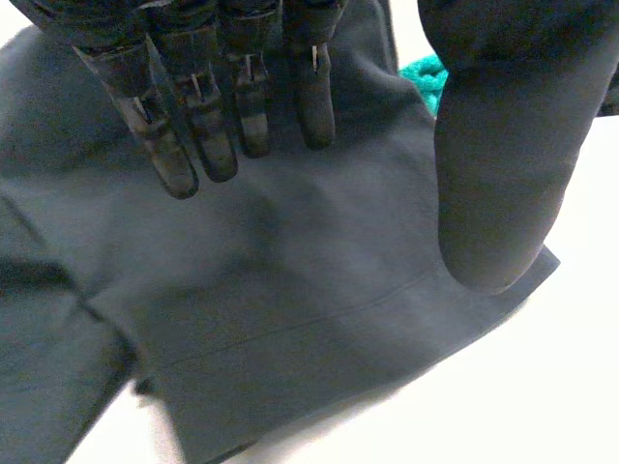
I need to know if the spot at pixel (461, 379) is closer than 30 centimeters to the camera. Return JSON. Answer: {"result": true}
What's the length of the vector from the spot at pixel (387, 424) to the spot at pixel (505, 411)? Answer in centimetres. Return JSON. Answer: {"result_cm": 6.9}
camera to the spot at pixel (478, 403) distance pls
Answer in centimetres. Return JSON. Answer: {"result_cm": 22.6}
